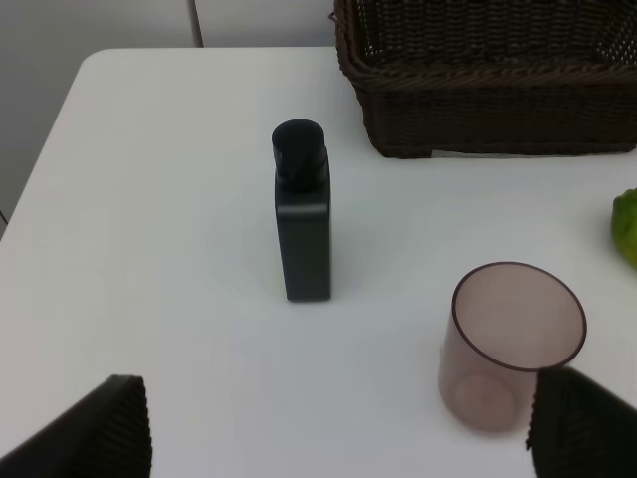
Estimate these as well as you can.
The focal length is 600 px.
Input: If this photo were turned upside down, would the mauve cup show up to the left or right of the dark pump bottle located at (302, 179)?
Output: left
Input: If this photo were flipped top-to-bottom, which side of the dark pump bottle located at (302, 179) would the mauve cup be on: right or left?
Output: right
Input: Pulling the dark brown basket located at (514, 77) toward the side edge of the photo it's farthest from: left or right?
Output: left
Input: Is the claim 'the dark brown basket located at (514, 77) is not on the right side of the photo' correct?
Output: no
